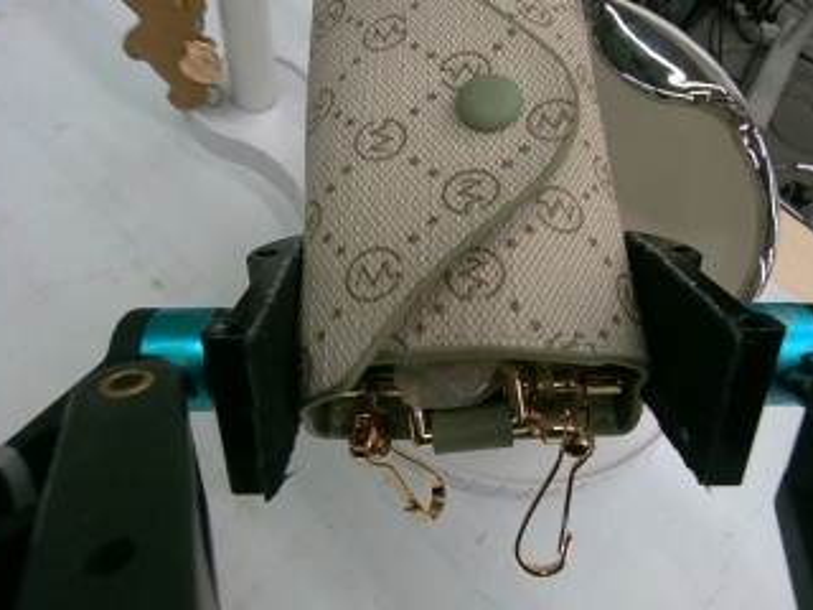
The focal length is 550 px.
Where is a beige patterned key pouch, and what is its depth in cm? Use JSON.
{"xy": [466, 273], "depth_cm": 8.8}
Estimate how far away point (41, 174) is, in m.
0.230
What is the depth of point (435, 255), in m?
0.088
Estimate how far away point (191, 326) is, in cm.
8.4
